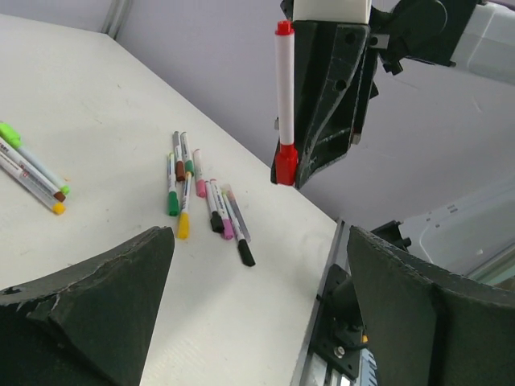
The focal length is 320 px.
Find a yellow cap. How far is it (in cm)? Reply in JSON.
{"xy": [183, 233], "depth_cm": 38.5}
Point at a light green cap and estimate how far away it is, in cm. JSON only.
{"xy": [8, 133], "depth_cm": 33.6}
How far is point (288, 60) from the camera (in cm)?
16.7
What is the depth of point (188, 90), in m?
0.762
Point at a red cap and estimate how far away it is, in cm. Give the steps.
Location: (286, 158)
Opposite edges: (275, 165), (297, 165)
Size in the image = 297 - 275 = 22 px
Real size ≈ 1.5 cm
Distance = focal length × real size / size in the image = 320 × 1.5 / 22 = 21.8 cm
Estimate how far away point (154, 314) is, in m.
0.128
